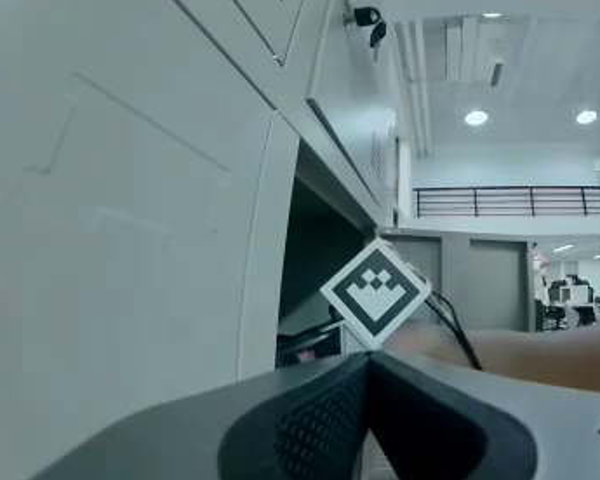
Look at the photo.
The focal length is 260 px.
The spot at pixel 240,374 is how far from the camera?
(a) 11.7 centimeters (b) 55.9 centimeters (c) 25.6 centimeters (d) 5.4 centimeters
(a)
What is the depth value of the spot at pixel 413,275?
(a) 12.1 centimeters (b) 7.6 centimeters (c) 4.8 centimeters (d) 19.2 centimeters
(d)
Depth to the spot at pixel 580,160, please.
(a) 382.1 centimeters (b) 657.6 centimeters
(a)
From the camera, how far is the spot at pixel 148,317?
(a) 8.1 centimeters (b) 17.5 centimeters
(a)
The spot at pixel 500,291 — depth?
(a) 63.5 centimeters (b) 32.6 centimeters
(b)
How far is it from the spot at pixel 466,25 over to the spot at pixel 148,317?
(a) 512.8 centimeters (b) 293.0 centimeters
(a)
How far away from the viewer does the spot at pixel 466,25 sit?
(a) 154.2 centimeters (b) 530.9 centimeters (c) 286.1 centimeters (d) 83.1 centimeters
(c)
